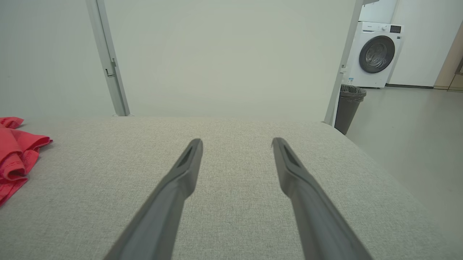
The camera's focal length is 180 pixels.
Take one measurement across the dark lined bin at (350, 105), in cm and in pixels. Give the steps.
True size ~ 32.9 cm
Edge pixels: (347, 132), (354, 86)
Size in pixels = sqrt((354 - 347)**2 + (132 - 86)**2) = 47 px
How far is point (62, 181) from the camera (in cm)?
26.8
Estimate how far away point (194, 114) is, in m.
0.826
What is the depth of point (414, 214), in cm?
25.1
